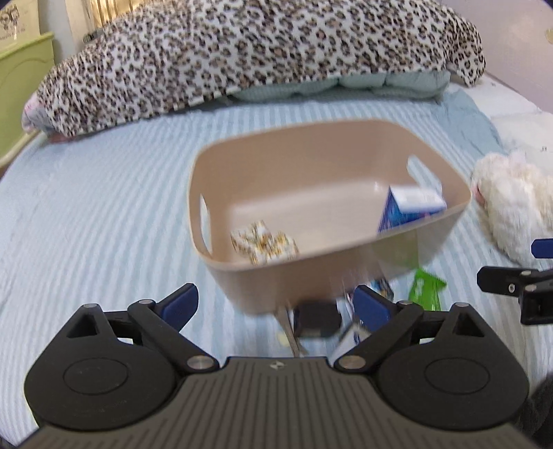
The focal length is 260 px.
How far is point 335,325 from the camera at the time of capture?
0.23m

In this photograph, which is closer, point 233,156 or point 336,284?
point 336,284

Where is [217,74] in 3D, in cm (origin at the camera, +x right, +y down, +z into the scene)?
(-15.1, -37.2, 55.2)

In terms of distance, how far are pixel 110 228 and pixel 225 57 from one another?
46.4cm

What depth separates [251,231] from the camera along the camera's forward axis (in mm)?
338

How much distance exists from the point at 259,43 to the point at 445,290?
618 millimetres

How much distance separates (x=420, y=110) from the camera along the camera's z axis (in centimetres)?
59.4

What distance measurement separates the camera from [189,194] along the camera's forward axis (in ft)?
0.80

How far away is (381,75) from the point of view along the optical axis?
1.979ft

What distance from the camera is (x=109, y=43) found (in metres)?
0.49

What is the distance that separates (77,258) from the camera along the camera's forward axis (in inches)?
12.62

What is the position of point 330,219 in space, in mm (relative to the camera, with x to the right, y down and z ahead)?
(75, -7, 365)

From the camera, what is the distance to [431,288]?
0.846 feet

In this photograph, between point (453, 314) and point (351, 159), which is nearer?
point (453, 314)

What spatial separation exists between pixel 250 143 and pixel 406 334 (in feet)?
1.00

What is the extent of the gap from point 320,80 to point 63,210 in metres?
0.71

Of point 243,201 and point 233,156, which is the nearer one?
point 233,156

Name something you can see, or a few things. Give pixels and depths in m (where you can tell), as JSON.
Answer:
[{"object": "green packet", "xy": [427, 290], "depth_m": 0.259}, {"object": "floral scrunchie", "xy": [264, 242], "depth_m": 0.325}, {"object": "white fluffy toy", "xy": [511, 204]}, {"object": "blue tissue pack", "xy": [408, 207], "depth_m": 0.246}, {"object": "tan plastic basket", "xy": [328, 272], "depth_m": 0.218}]
